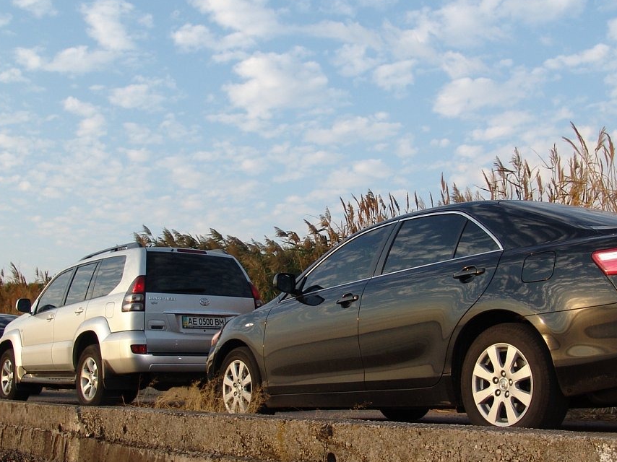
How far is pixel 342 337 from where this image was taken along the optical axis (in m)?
5.67

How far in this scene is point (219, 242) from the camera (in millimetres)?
16238

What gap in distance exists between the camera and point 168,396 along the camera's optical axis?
7.92 meters

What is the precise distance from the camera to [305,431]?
4.54 meters

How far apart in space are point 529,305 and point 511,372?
0.41m

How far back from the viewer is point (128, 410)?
611 centimetres

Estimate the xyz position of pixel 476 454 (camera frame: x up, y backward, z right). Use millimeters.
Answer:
(-1014, -3664, 761)

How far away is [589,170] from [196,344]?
475 centimetres

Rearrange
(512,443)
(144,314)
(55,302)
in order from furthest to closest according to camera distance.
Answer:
(55,302) → (144,314) → (512,443)

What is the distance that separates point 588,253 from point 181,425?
2.86 metres

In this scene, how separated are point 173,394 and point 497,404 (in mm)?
4091

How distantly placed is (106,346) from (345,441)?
195 inches

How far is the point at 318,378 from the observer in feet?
19.3

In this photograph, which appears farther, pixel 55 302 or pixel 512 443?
pixel 55 302

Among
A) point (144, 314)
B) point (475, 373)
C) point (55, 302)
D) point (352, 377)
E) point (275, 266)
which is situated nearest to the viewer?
point (475, 373)

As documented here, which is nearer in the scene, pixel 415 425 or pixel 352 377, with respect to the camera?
pixel 415 425

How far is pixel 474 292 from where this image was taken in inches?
185

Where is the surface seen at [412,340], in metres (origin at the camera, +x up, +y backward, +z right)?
(-0.68, -5.06, 0.64)

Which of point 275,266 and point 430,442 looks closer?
point 430,442

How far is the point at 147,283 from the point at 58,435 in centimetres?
213

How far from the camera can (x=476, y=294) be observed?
4678 millimetres

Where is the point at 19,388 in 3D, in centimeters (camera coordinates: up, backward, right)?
(-210, -1103, -384)

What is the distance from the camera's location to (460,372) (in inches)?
191
